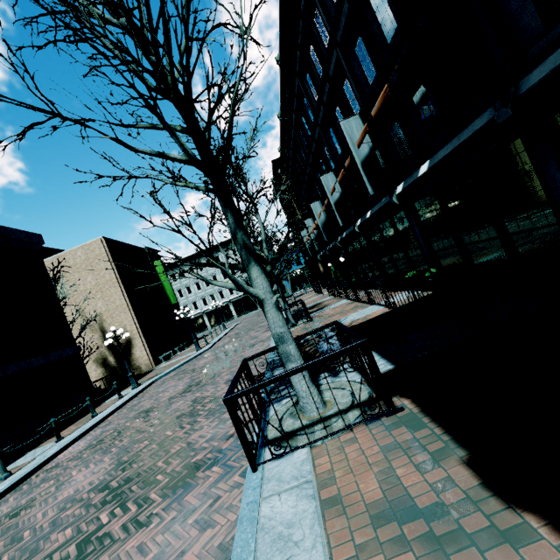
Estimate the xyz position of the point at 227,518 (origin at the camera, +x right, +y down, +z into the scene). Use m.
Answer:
(-0.60, 2.76, 3.24)

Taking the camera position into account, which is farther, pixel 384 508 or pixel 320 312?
pixel 320 312

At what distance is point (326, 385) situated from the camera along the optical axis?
537 cm

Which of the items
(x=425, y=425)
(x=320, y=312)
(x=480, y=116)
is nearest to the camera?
(x=425, y=425)

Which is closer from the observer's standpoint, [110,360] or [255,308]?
[110,360]

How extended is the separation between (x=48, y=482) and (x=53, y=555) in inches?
160

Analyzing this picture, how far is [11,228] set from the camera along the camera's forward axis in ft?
48.4

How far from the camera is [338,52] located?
33.5ft

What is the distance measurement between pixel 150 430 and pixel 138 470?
233 cm

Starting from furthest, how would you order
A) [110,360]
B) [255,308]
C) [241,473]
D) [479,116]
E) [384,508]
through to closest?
[255,308] → [110,360] → [479,116] → [241,473] → [384,508]

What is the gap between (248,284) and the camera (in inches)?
1951

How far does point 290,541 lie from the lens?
246cm

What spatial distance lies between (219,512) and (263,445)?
3.20 ft

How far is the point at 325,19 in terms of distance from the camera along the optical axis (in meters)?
10.2

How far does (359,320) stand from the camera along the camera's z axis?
380 inches

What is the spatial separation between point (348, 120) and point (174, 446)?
11170 mm

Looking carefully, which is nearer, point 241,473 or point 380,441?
point 380,441

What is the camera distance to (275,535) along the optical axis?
8.48 ft

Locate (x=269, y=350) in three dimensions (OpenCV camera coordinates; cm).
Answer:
(-22, 141, 561)

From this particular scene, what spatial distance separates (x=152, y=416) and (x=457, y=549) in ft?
30.1

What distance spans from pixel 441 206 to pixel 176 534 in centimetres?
940

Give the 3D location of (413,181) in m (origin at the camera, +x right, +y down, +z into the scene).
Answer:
(4.07, -3.00, 8.54)

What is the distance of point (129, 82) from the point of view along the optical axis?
3576mm
